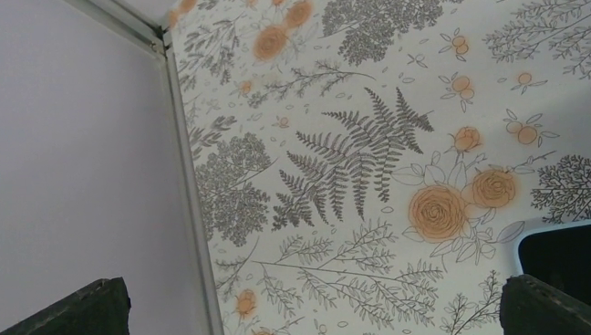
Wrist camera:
the spot at (380, 59) to the spot at (130, 14) straight line (mm) = 350
farther-by the spot at (208, 97) vs the spot at (305, 96) (mm) = 64
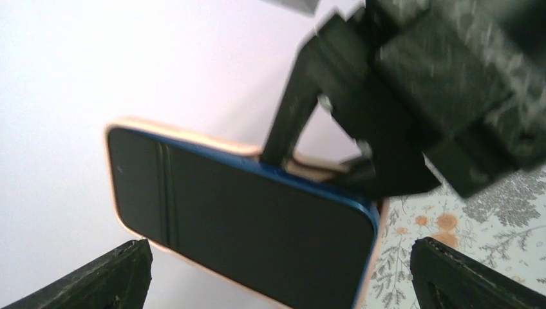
the spot at (497, 268) to the spot at (301, 202) straight line (mm) = 396
farther-by the spot at (248, 107) vs the spot at (70, 13) (mm) = 120
